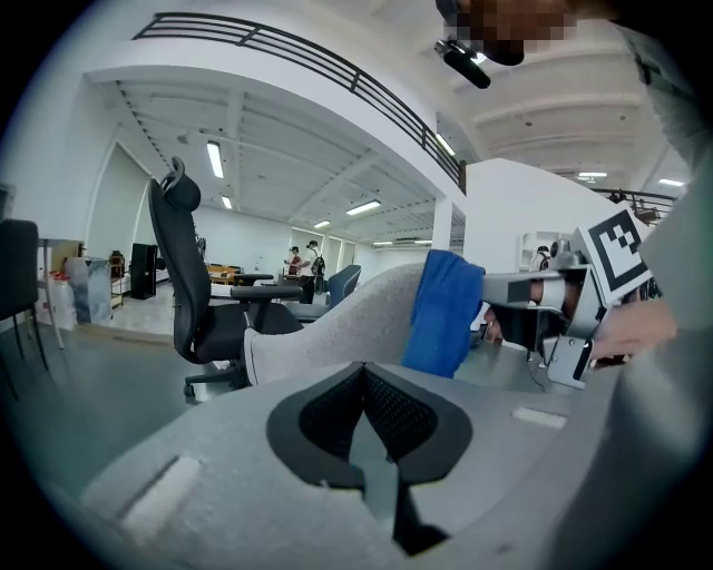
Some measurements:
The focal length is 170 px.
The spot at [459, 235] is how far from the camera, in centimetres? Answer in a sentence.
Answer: The depth of the spot at [459, 235] is 497.1 cm.
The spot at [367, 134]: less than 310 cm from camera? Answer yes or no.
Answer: yes
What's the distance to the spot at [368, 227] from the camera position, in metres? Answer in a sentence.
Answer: The camera sees the spot at [368, 227] at a depth of 5.350 m.
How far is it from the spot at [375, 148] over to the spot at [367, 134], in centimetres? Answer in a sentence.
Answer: The straight-line distance between the spot at [375, 148] and the spot at [367, 134] is 26.4 cm.
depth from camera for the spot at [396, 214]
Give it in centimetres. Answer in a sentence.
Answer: The spot at [396, 214] has a depth from the camera of 435.3 cm.
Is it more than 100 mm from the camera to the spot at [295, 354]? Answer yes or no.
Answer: yes
